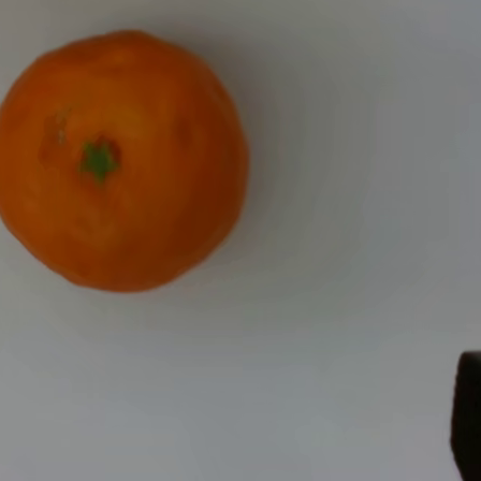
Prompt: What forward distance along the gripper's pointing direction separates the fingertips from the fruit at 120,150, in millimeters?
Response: Estimated 69 millimeters.

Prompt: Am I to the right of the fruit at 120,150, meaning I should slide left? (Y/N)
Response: Y

